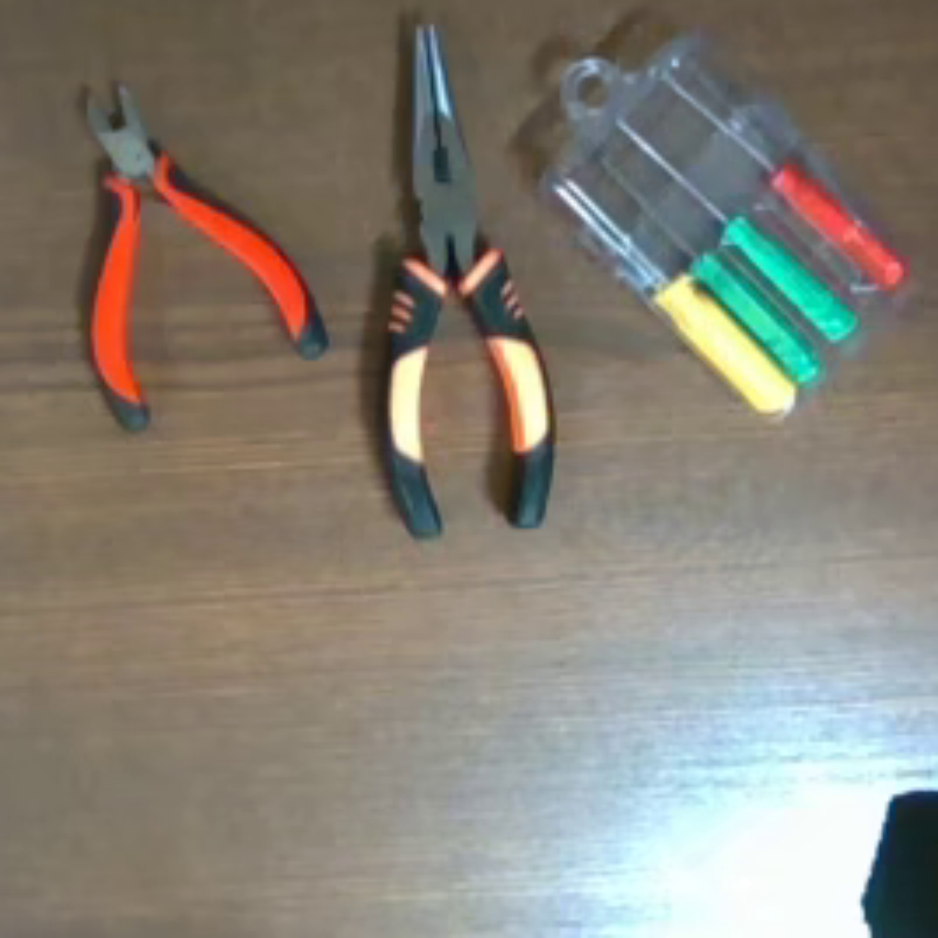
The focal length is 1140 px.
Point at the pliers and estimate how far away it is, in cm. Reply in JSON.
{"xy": [145, 169], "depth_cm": 37.5}
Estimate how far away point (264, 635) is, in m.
0.390
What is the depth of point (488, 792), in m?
0.393
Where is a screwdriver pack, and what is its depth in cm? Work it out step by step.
Position in the image: (691, 183)
Opposite edges: (570, 70), (856, 347)
Span in pixels = √((856 - 570)² + (347 - 70)²) = 398 px
Actual span ≈ 13.6 cm
Distance = focal length × actual span / span in pixels = 1140 × 13.6 / 398 = 39.0 cm
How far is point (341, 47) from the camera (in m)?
0.382
